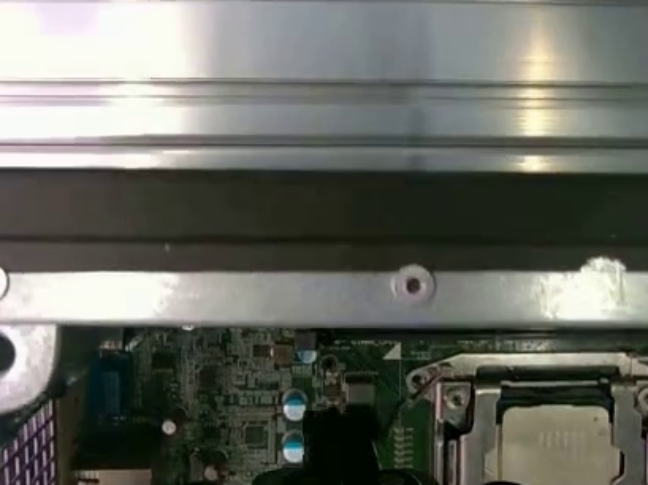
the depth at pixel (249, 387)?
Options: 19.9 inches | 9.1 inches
9.1 inches
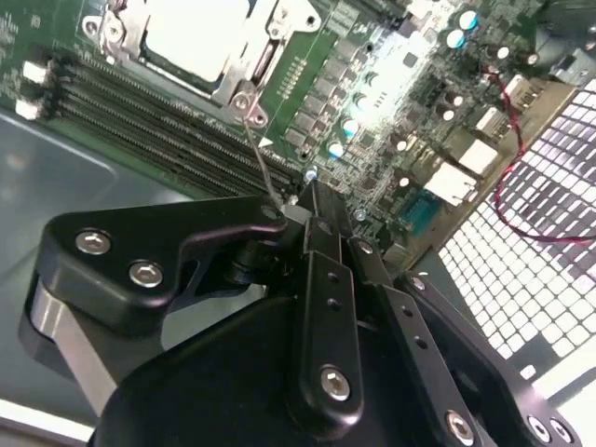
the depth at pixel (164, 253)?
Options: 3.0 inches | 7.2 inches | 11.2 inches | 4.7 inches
3.0 inches
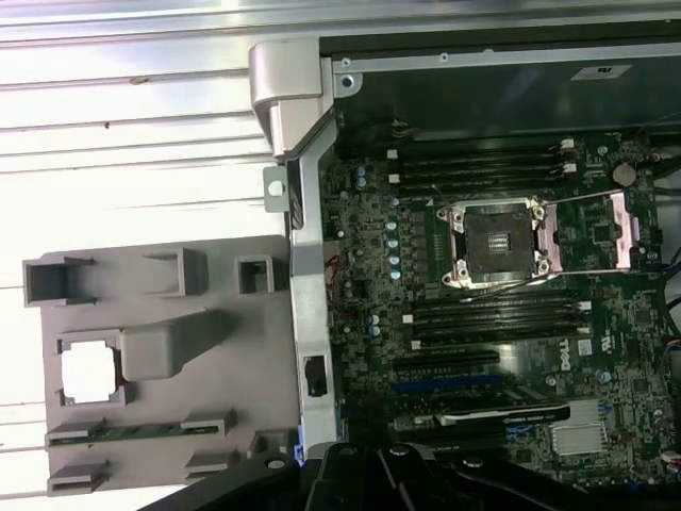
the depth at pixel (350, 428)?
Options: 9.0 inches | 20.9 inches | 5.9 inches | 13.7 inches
13.7 inches
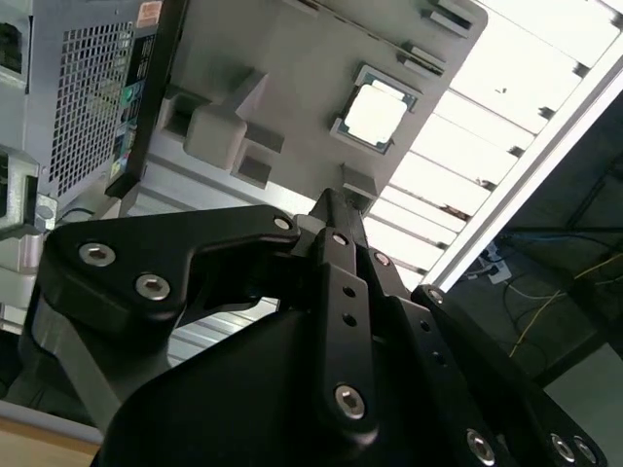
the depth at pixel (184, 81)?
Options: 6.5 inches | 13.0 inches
13.0 inches
